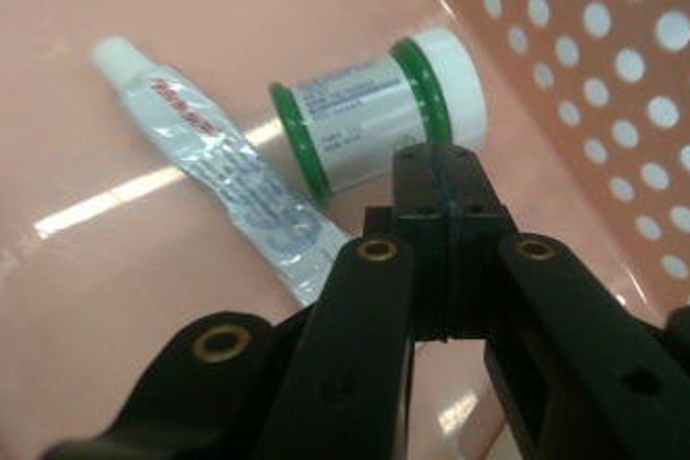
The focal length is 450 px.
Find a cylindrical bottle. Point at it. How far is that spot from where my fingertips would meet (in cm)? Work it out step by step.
Where the fingertips would meet: at (426, 191), depth: about 10.8 cm
Cylindrical bottle: at (370, 113), depth: about 12.4 cm
Ahead = object depth - fingertip depth = 12.4 - 10.8 = 1.6 cm
Right of the fingertips: about -1.5 cm
Down from the fingertips: about -2.2 cm
Distance = sqrt(ahead^2 + right^2 + down^2) = sqrt(1.6^2 + (-1.5)^2 + (-2.2)^2) = 3.1 cm
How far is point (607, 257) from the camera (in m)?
0.16
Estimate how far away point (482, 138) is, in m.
0.14
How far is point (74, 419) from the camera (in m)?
0.13
